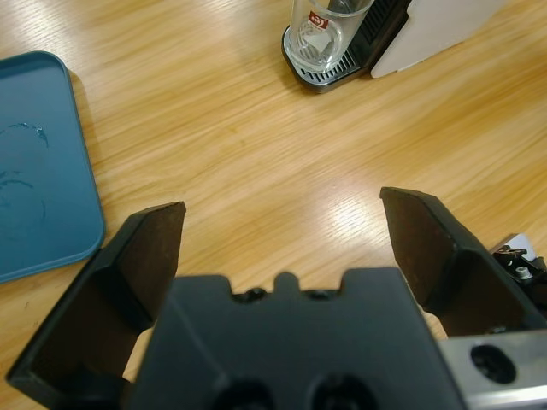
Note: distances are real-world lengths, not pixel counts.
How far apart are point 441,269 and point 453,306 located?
0.013 m

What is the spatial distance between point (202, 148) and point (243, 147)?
4.7cm

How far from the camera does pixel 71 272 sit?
0.867 ft

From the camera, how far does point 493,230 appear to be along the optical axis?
339mm

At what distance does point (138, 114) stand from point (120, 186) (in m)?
0.086

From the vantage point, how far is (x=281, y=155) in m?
0.307

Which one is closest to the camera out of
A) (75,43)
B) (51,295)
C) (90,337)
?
(90,337)

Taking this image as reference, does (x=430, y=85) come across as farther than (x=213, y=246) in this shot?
Yes

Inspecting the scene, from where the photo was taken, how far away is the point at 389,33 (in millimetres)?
248

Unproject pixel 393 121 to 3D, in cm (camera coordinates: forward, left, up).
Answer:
(33.0, -14.9, 13.0)

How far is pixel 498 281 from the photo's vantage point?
0.210 ft

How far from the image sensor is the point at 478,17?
0.290 m

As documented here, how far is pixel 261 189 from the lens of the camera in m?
0.300

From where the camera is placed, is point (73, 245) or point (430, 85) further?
point (430, 85)

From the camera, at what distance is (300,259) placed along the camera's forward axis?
300 mm

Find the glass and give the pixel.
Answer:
(325,38)

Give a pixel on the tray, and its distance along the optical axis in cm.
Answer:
(38,162), 26.7 cm

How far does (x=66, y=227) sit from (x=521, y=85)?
628 mm

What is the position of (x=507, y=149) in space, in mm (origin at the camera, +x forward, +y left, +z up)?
(351, -320, 100)
